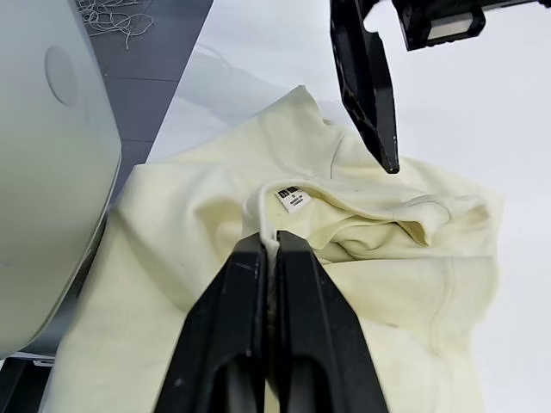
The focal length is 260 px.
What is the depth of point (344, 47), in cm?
12.8
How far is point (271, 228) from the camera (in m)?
0.100
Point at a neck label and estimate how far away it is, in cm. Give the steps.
Location: (293, 200)
Edge pixels: (286, 187), (301, 208)
Size in pixels = √((301 − 286)² + (208 − 187)²) = 26 px
Actual size ≈ 1.4 cm
Distance = focal length × actual size / size in pixels = 260 × 1.4 / 26 = 14.0 cm
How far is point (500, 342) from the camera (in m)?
0.144
